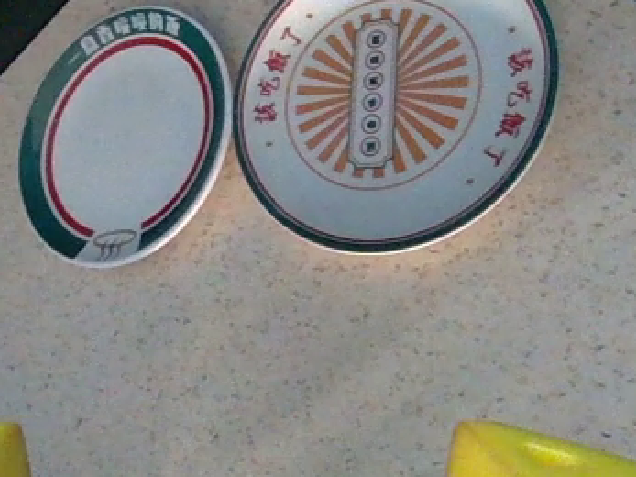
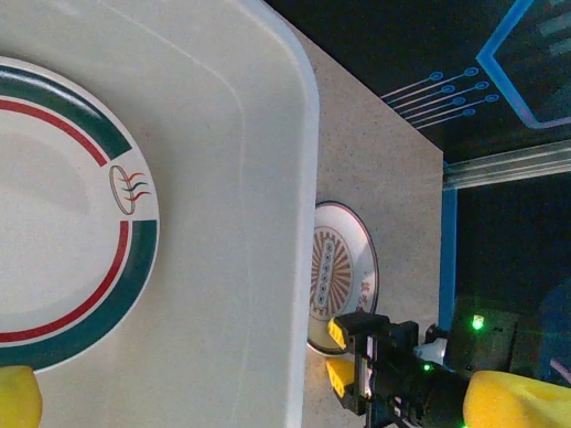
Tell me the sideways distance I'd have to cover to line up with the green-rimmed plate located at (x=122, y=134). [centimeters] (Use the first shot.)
To be in line with the green-rimmed plate located at (x=122, y=134), the fingertips should slide 7.5 cm left.

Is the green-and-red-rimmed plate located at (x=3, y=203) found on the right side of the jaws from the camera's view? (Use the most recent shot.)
no

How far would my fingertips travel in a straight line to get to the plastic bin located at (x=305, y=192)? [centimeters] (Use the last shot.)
The distance from the fingertips to the plastic bin located at (x=305, y=192) is 15.5 cm.

